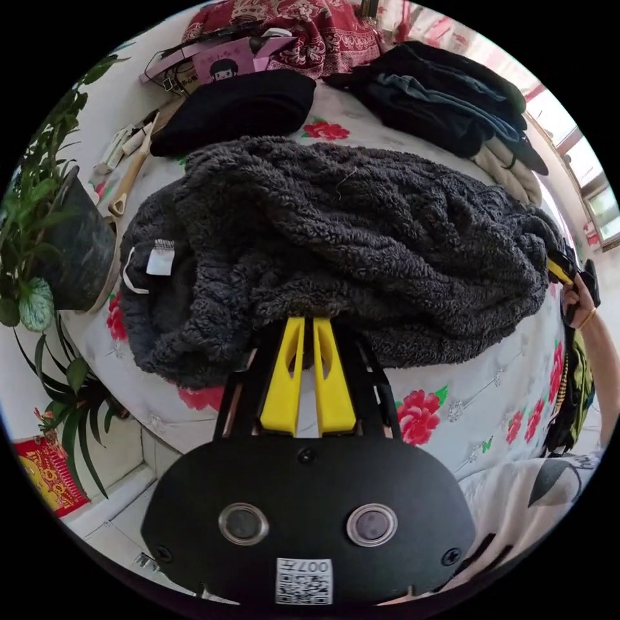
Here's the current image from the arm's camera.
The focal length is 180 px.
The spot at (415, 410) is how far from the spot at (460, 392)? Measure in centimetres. Around 6.5 centimeters.
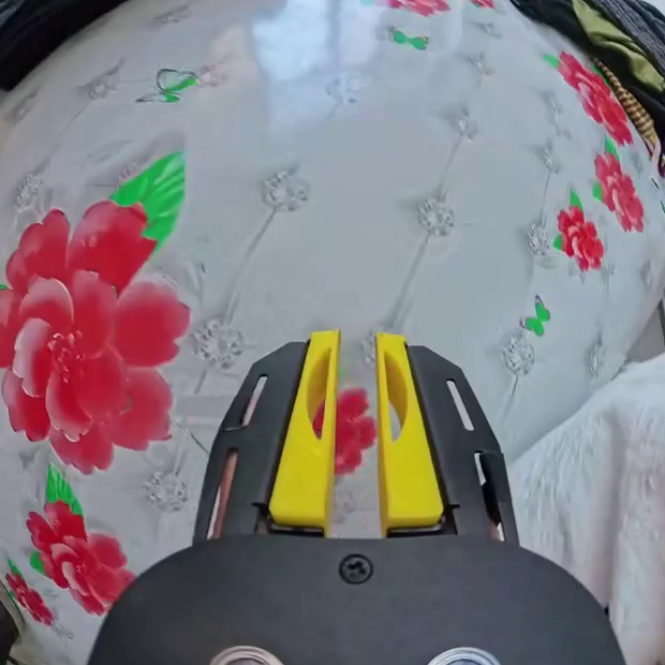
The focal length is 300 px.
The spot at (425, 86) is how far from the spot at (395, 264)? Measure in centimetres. Around 17.8 centimeters.
